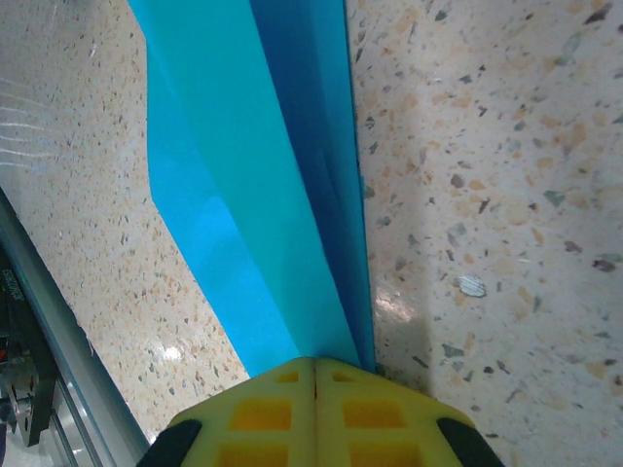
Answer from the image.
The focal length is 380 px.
The spot at pixel (239, 366) or the spot at pixel (241, 111), farther from camera? Format: JSON
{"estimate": "spot at pixel (239, 366)"}
So is the spot at pixel (496, 333) further from the camera than 1 inch, would you say? Format: JSON
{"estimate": true}
Say the depth of the spot at pixel (234, 229). In inches, please. Format: JSON
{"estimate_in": 4.3}
How far off is the spot at pixel (435, 95) from whoever took this picture in inches? Format: JSON
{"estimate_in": 2.7}
How far is the spot at pixel (193, 179) from where the picture was taken in inches? Format: JSON
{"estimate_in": 4.7}
